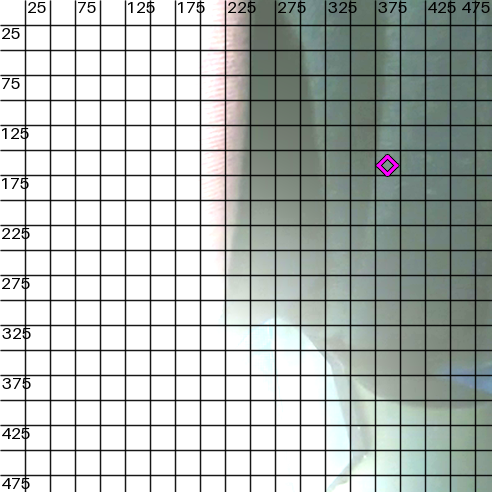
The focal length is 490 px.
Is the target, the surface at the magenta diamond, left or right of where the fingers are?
right
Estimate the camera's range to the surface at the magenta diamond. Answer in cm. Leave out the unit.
7.4
